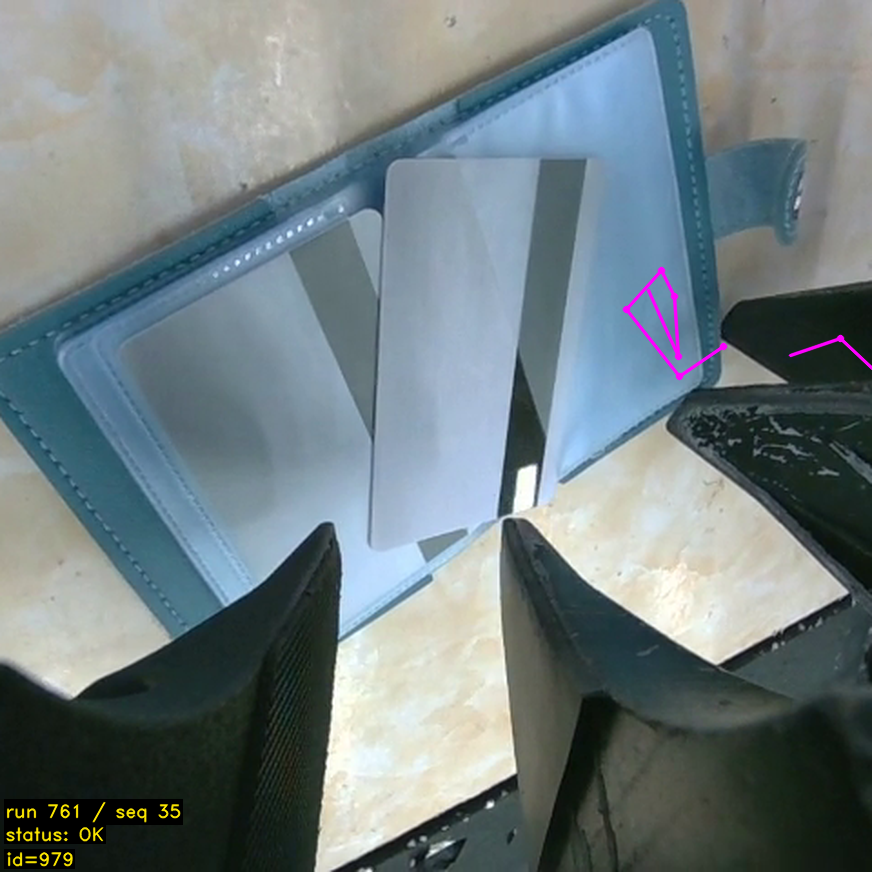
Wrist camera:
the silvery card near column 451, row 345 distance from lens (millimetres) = 169
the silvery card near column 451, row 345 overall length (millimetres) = 85
